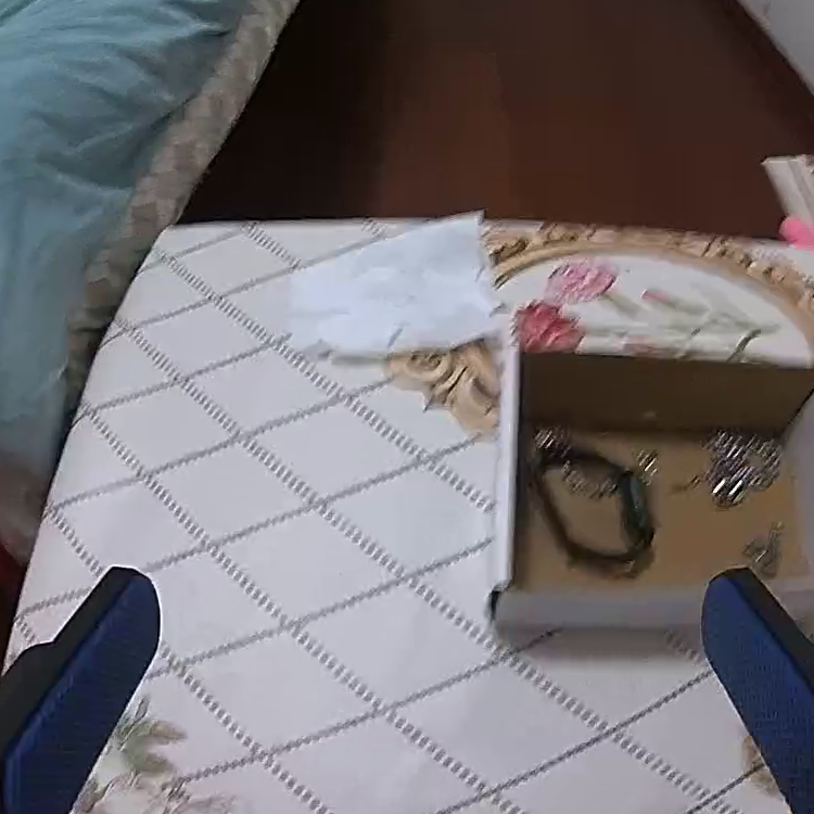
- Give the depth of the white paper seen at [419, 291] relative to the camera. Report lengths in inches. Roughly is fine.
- Maybe 17 in.
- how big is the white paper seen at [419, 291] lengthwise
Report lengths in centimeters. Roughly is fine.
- I make the white paper seen at [419, 291] about 13 cm.
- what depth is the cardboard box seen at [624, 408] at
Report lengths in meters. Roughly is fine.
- About 0.35 m from the camera.
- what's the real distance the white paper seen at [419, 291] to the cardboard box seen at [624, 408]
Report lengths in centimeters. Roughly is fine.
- roughly 15 cm
